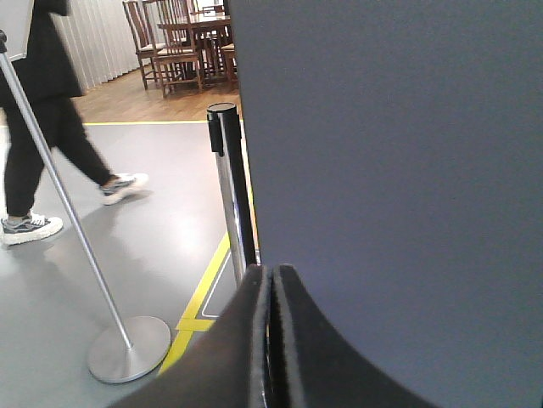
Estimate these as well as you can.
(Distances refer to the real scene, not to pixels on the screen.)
[INFO] distance the spot at (237, 177) to the spot at (484, 344): 56.9 cm.
[INFO] distance the spot at (187, 388) to the spot at (421, 110): 40.4 cm.
[INFO] distance the spot at (144, 252) to the spot at (106, 200): 74.6 cm.
[INFO] the spot at (222, 167) distance from viewpoint: 90.1 cm.
[INFO] the spot at (237, 177) z-depth: 92.5 cm.
[INFO] the spot at (421, 110) z distance from camera: 41.5 cm.
[INFO] distance from camera to the spot at (106, 200): 258.2 cm.
[INFO] the spot at (187, 388)-to-spot at (144, 252) depth gap: 194.2 cm.
